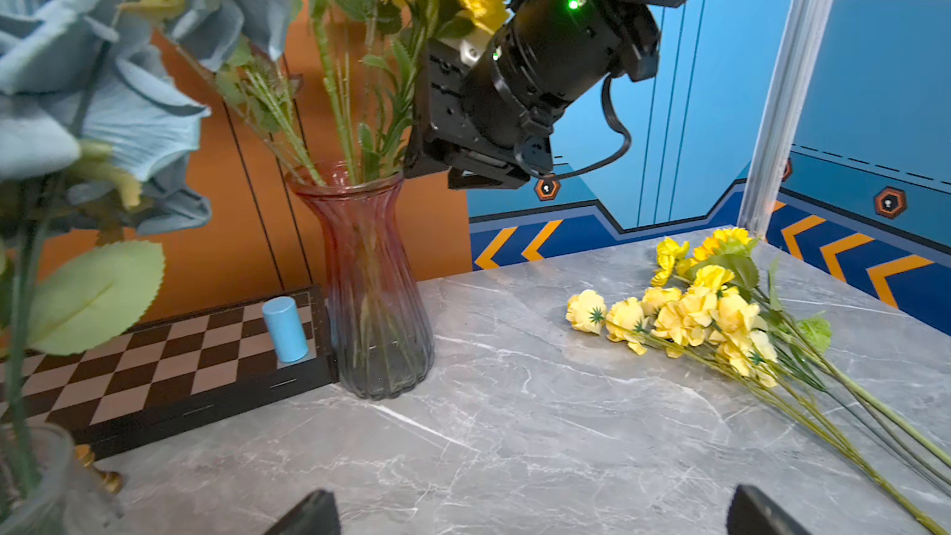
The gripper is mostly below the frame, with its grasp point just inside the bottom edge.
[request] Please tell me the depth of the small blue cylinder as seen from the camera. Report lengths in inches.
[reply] 15.6 inches
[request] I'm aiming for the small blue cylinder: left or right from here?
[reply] left
